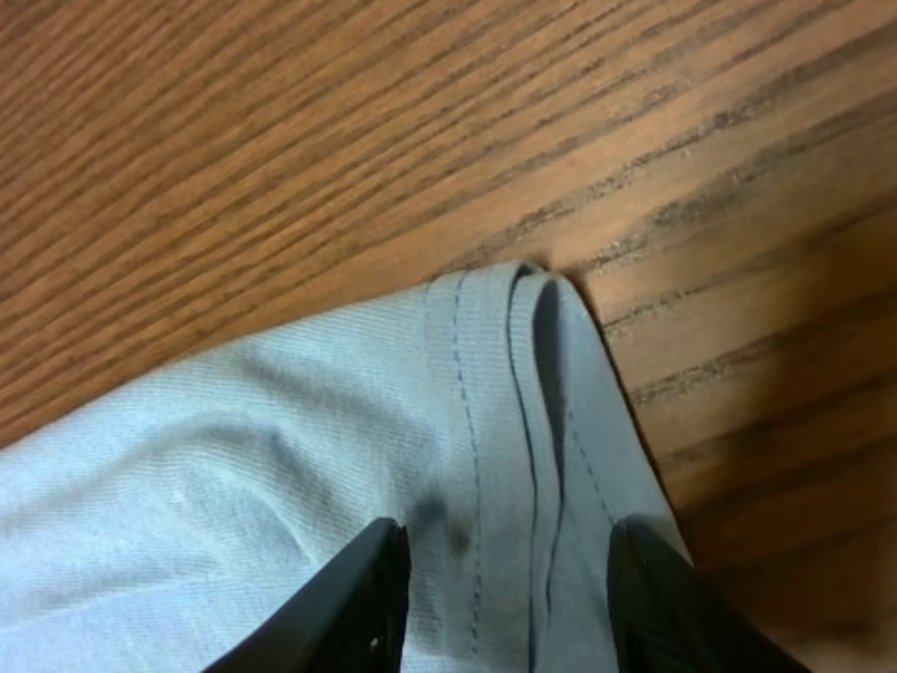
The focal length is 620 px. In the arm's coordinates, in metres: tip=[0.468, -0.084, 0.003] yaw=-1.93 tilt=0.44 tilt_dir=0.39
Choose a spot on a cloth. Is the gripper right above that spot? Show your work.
Cloth: at (420, 407)
Going straight down, the gripper lands at: (518, 534)
Gap right in the picture ≈ -0.018 m
Gap up in the picture ≈ 0.020 m
Picture right, in the arm's axes = (cos(yaw), sin(yaw)) = (cos(-1.93), sin(-1.93)) = (-0.352, -0.936)
Picture up, in the arm's axes = (-sin(yaw), cos(yaw)) = (0.936, -0.352)
Move = gap right * picture right + gap up * picture up = -0.018 * (-0.352, -0.936) + 0.020 * (0.936, -0.352) = (0.025, 0.010) m
New position = tip + move = (0.468, -0.084) + (0.025, 0.010) = (0.493, -0.074) m
Distance to move = sqrt(0.025^2 + 0.010^2) = 0.027 m
Lined up (within 0.02 m)? 0.027 >= 0.02, so no
